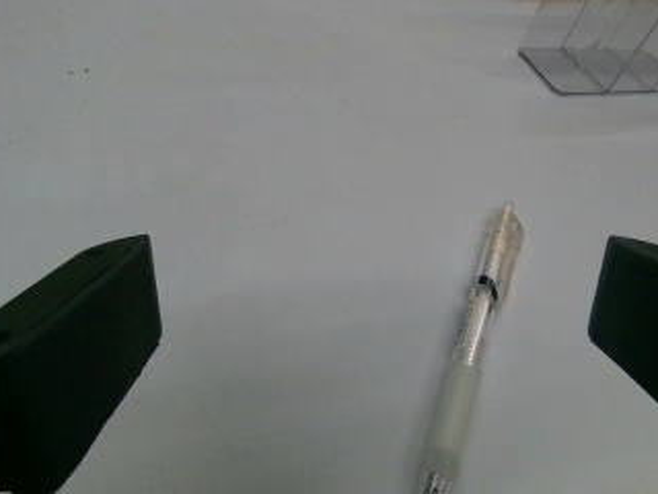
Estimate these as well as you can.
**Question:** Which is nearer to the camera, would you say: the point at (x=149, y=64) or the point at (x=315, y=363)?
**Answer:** The point at (x=315, y=363)

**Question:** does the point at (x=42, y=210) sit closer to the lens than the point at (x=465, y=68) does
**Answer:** Yes

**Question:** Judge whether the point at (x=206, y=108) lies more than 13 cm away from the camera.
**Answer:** Yes

